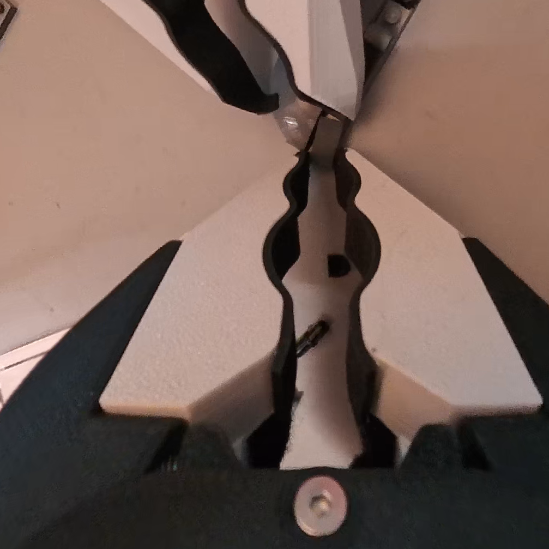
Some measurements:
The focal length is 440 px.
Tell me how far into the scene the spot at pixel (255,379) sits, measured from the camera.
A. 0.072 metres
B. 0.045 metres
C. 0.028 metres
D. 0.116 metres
A

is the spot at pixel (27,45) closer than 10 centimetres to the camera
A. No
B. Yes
A

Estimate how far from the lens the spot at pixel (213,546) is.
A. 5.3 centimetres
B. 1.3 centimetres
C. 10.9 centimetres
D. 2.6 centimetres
A

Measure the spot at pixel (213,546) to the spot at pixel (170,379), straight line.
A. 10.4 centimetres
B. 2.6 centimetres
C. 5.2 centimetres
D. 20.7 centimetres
B

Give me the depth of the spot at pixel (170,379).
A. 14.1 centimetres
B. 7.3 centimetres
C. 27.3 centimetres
B

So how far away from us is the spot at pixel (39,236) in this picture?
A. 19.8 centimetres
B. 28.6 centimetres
A

